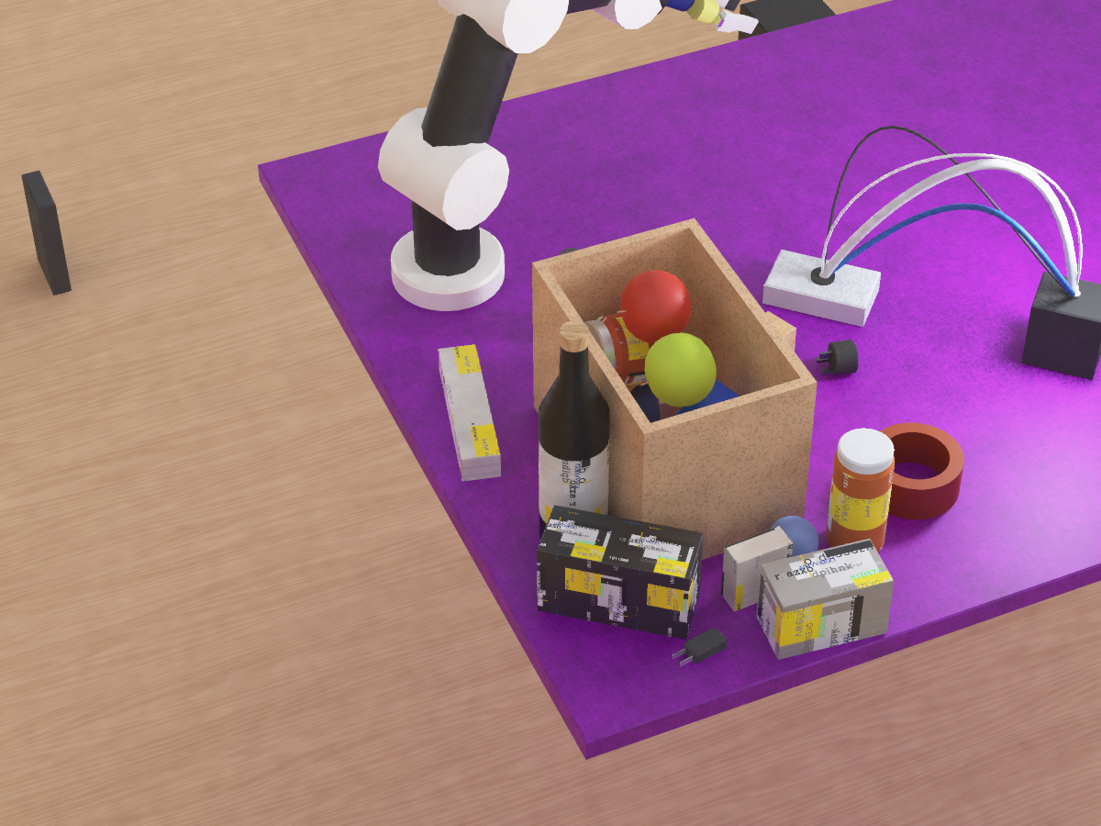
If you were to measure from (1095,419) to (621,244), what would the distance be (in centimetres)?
60.1

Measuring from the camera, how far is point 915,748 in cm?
362.0

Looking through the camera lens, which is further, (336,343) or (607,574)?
(336,343)

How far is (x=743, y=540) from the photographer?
2556 mm

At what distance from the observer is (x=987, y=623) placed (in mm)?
3802

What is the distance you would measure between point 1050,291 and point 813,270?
0.962 ft

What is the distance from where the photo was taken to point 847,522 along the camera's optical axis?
259.9cm

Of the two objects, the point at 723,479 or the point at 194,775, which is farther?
the point at 194,775

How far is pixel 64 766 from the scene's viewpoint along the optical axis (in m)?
3.60

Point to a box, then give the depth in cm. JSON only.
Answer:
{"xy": [824, 598], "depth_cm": 248.9}

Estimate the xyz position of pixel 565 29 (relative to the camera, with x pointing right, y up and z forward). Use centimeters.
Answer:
(3.2, 80.0, 500.8)

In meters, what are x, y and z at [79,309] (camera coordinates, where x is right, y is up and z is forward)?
(-0.857, 0.188, 4.365)

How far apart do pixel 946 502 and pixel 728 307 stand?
327 mm

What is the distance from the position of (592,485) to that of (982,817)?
1234 millimetres

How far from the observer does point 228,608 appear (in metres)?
3.83

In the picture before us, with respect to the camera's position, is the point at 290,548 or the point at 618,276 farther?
the point at 290,548

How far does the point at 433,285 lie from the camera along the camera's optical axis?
2.93m

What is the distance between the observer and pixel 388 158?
9.392 feet
